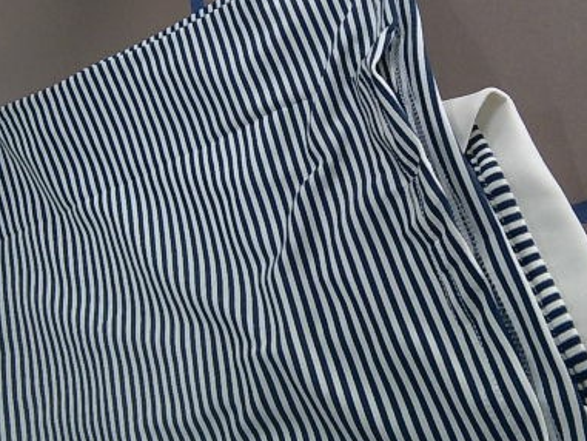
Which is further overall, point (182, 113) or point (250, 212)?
point (182, 113)

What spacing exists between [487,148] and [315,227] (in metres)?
0.096

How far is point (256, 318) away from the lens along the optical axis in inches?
14.25

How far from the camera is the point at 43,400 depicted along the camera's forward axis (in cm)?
42.2

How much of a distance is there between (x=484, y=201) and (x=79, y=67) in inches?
12.66

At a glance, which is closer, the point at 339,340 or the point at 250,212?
the point at 339,340

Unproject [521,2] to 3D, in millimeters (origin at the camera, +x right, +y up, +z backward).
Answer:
(115, 110, -355)

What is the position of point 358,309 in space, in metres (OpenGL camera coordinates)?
(0.031, -0.042, -0.336)

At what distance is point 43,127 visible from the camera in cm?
48.2

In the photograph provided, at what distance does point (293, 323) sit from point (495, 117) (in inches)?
5.40

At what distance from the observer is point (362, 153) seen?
372 millimetres

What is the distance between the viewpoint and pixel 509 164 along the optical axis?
1.047 feet

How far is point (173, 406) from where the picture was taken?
1.219 feet

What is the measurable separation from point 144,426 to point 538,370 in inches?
8.08

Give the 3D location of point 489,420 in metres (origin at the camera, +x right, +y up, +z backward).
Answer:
(0.081, -0.083, -0.290)

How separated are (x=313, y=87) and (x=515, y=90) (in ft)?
0.372

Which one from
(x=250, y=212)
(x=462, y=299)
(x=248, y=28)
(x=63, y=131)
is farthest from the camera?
(x=63, y=131)

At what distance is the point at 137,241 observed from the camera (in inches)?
16.52

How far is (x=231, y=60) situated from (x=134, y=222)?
0.111m

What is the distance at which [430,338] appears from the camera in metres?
0.314

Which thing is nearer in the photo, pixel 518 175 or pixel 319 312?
pixel 518 175

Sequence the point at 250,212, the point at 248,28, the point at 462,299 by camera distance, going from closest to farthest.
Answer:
1. the point at 462,299
2. the point at 250,212
3. the point at 248,28

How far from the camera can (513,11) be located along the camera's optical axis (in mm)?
356
